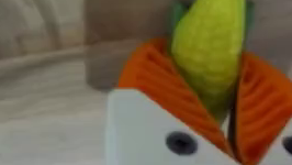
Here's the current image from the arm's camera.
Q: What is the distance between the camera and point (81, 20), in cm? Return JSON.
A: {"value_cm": 18.6}
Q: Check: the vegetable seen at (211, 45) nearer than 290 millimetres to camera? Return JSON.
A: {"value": true}
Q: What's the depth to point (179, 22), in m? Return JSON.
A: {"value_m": 0.191}
